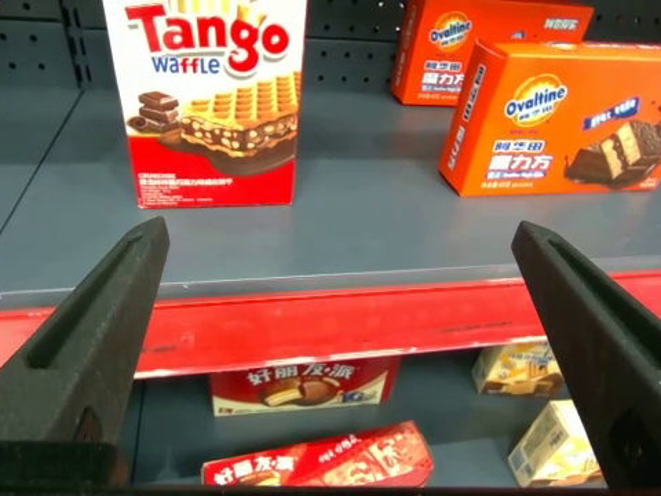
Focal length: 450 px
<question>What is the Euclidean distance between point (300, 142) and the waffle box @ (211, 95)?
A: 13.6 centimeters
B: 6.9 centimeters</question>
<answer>A</answer>
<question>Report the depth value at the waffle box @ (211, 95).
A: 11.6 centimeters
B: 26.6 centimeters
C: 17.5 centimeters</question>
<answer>B</answer>
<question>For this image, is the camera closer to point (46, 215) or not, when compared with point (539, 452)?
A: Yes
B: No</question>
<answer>A</answer>
